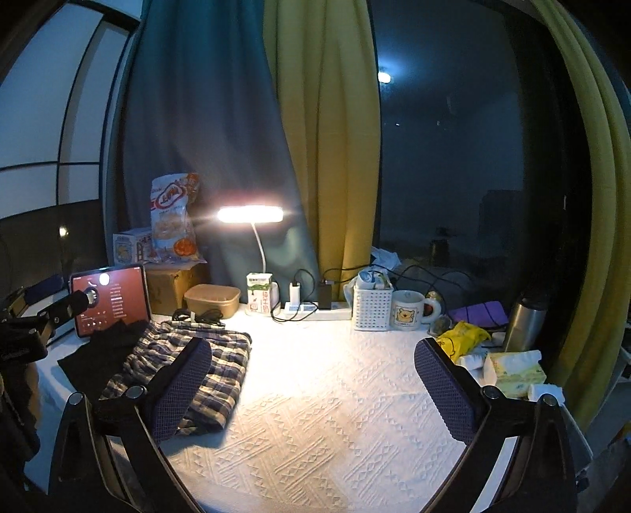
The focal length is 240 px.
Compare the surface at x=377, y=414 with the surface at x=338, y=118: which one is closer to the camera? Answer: surface at x=377, y=414
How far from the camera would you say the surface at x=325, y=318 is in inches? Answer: 26
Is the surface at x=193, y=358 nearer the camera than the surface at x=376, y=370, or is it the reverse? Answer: surface at x=193, y=358
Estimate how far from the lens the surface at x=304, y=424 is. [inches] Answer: 13
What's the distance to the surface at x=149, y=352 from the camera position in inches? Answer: 14
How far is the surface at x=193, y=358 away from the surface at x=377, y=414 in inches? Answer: 14
